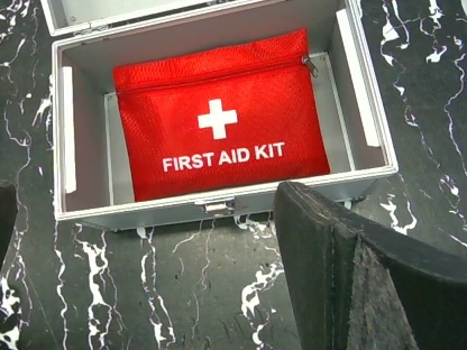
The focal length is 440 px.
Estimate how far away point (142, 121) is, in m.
0.429
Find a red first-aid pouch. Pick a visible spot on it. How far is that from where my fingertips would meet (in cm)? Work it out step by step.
Where the fingertips would meet: pixel (144, 188), depth: about 14.9 cm
Red first-aid pouch: pixel (218, 118), depth: about 41.0 cm
Ahead = object depth - fingertip depth = 41.0 - 14.9 = 26.1 cm
Right of the fingertips: about 5.5 cm
Down from the fingertips: about -3.6 cm
Total distance = sqrt(ahead^2 + right^2 + down^2) = sqrt(26.1^2 + 5.5^2 + (-3.6)^2) = 26.9 cm
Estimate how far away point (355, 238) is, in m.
0.091
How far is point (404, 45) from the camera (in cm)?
43.7
